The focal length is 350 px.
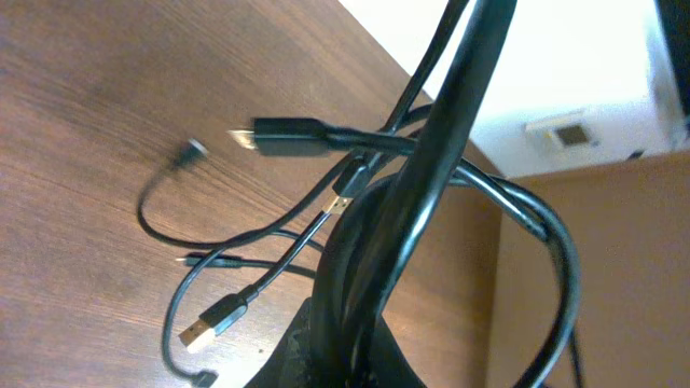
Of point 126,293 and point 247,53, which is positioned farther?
point 247,53

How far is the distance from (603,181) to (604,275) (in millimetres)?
240

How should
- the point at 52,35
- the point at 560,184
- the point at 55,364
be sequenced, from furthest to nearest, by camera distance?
the point at 560,184 > the point at 52,35 > the point at 55,364

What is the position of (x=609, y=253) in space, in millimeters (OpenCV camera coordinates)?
(603, 135, 792)

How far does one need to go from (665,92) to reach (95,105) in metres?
0.925

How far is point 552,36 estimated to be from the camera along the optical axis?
59.8cm

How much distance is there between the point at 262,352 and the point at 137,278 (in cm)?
18.7

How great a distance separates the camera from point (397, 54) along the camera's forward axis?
72.2 centimetres

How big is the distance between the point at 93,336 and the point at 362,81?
549 millimetres

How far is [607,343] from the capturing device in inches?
28.55

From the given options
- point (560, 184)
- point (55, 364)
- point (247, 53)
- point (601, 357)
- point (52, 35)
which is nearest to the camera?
point (55, 364)

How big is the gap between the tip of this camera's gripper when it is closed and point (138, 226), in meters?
0.363

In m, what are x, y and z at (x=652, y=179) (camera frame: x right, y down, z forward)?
(0.705, -0.035, 0.795)

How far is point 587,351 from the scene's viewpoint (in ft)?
2.433

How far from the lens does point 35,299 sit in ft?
1.040

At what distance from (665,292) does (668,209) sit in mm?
182

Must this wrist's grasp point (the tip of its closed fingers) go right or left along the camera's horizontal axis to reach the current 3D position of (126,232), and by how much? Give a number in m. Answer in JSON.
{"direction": "left", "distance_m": 0.234}

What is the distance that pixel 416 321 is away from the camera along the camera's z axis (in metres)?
0.689

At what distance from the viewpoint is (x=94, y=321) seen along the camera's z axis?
1.131 ft

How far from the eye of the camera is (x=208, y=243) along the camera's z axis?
429 millimetres

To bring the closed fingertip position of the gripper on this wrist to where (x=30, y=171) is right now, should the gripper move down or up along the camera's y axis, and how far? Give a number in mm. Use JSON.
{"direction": "up", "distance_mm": 55}

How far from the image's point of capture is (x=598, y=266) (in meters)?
0.795

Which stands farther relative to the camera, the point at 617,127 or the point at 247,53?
the point at 617,127

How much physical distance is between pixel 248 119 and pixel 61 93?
20.4 cm

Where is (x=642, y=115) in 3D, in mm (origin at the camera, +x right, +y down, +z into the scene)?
(608, -162, 711)

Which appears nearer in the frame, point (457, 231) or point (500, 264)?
point (457, 231)

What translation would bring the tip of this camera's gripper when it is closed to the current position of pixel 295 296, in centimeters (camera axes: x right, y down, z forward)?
(-7.1, 11.5, 41.3)
